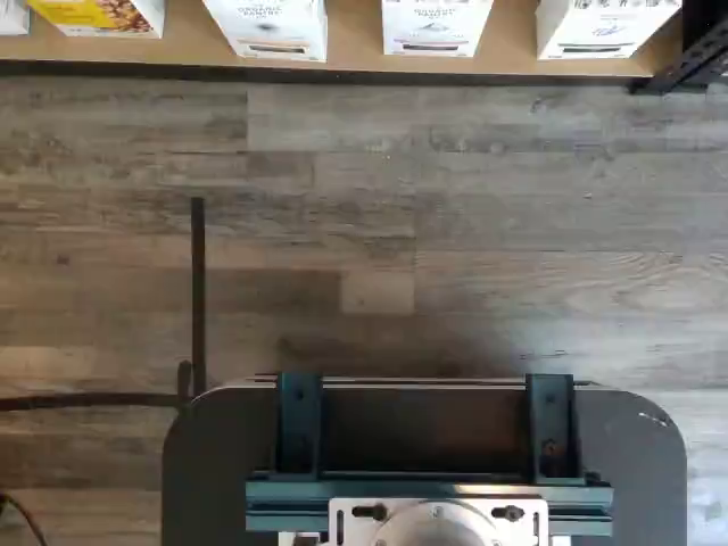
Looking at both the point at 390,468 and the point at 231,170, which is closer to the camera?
the point at 390,468

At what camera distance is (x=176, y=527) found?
2.194 feet

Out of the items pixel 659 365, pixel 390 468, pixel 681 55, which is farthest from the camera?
pixel 659 365

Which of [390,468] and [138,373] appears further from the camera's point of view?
[138,373]

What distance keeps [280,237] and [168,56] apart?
284 millimetres

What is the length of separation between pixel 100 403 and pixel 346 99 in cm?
56.7

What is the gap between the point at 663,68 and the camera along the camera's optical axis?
91.5cm

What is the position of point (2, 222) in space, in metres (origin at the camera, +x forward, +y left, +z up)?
(1.008, 0.541, 0.092)

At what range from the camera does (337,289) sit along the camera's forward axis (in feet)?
3.263

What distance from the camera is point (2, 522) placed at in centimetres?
99.9

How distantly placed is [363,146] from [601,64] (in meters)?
0.340

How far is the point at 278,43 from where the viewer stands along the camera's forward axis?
0.866 m

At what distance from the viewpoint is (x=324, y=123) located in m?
0.999

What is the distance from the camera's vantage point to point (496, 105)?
99.5 cm

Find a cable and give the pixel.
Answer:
[198, 297]

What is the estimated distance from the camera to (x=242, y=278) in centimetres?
99.9

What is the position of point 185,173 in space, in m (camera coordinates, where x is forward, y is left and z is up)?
(1.002, 0.274, 0.163)

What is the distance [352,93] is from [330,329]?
0.344 metres
